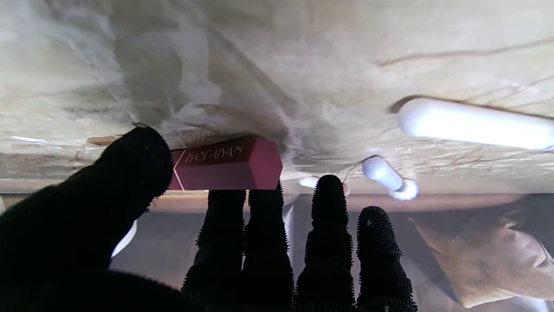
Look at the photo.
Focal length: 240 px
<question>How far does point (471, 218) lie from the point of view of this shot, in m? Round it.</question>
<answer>approximately 0.42 m</answer>
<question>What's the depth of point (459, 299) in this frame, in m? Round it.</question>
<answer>approximately 0.38 m</answer>
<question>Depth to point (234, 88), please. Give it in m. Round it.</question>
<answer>approximately 0.07 m</answer>
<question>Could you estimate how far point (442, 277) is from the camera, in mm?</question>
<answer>approximately 393 mm</answer>
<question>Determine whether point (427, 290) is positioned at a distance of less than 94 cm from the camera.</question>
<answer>yes</answer>
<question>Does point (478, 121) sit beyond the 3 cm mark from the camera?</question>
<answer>yes</answer>
